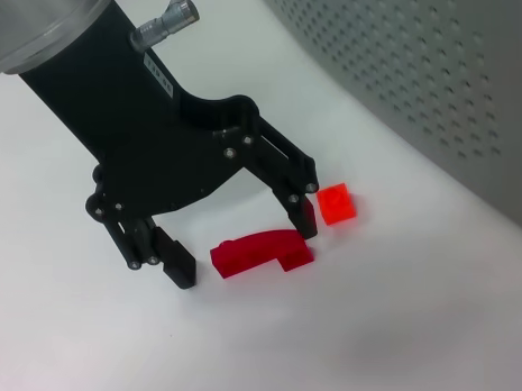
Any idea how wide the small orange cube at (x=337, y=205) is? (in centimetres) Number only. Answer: 1.6
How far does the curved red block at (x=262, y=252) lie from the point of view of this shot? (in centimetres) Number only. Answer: 32.7
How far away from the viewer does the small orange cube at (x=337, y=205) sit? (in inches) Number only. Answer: 13.1
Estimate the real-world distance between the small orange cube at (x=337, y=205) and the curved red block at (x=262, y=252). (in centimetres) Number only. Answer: 4.4
